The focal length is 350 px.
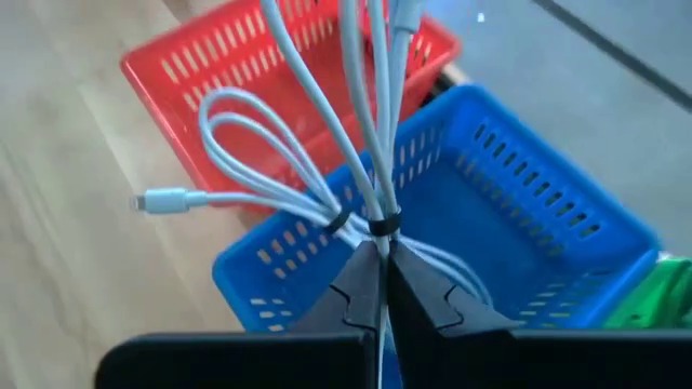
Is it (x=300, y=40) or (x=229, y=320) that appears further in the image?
(x=300, y=40)

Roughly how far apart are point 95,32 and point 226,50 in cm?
14.5

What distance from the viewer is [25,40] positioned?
10.79 inches

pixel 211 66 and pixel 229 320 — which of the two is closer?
pixel 229 320

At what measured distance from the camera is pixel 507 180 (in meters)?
0.187

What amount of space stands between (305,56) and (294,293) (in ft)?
0.555

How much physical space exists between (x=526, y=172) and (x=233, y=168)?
0.461 ft

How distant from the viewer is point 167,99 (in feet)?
0.675

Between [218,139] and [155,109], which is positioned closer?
[155,109]

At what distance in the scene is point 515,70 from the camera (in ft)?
0.854

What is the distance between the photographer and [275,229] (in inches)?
6.13

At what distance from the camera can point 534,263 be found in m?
0.188

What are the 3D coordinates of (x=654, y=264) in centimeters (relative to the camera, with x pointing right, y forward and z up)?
(12.5, 14.4, -2.8)

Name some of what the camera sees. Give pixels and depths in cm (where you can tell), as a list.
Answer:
- blue basket (519, 233): 19.5 cm
- red basket (234, 65): 22.7 cm
- dark tie (376, 228)

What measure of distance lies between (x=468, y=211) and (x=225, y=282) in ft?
0.452

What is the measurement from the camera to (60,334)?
0.612ft

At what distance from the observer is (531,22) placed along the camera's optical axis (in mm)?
282

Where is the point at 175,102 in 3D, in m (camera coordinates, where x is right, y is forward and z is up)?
(-0.108, 0.212, 0.057)
